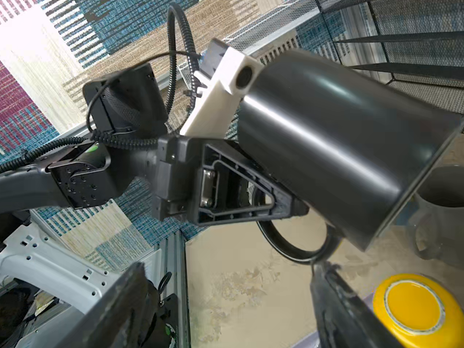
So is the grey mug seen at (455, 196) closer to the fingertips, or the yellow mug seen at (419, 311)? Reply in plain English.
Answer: Checking the grey mug seen at (455, 196) against the yellow mug seen at (419, 311), the one nearer my gripper is the yellow mug.
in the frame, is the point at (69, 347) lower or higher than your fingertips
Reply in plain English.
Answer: In the frame, the point at (69, 347) appears lower than the fingertips.
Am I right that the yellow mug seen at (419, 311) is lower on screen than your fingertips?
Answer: Yes.
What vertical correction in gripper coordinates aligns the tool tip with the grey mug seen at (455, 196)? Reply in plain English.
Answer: The up/down offset of the grey mug seen at (455, 196) from the tool axis, in the gripper's own frame, is 140 mm down.
